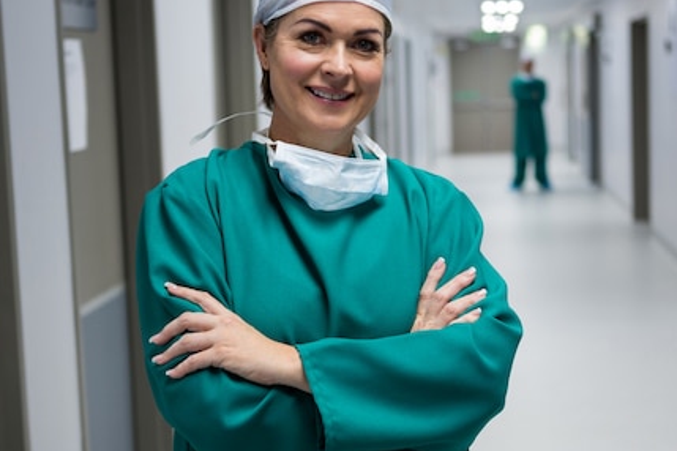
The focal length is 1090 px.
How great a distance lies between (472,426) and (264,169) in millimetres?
443

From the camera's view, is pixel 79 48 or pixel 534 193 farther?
pixel 534 193

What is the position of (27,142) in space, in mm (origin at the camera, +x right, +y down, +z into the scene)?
(-635, -169, 2265)

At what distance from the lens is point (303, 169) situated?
1.44 metres

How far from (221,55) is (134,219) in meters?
1.56

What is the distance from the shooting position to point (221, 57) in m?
4.50

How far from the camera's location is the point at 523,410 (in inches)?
182

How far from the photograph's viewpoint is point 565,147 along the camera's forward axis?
2196 centimetres

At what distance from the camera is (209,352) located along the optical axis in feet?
4.38

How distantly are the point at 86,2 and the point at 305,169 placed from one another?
64.0 inches

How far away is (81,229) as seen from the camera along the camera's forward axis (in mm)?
2822

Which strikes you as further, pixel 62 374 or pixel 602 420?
pixel 602 420

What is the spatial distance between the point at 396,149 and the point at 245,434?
1115 cm

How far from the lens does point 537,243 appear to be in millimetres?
9269

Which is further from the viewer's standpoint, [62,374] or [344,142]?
[62,374]

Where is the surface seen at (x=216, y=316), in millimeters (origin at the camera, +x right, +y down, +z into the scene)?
(-151, 113, 1359)

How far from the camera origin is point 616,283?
24.3ft

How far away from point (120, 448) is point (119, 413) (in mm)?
103

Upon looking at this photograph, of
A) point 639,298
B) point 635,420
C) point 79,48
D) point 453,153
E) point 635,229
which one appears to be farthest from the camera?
point 453,153

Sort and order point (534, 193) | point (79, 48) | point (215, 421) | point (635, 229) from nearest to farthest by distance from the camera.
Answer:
point (215, 421)
point (79, 48)
point (635, 229)
point (534, 193)

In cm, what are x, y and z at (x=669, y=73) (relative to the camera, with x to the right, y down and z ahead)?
(265, -122, 860)

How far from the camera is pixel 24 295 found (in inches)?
88.6

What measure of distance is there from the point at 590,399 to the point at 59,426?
2.86 metres
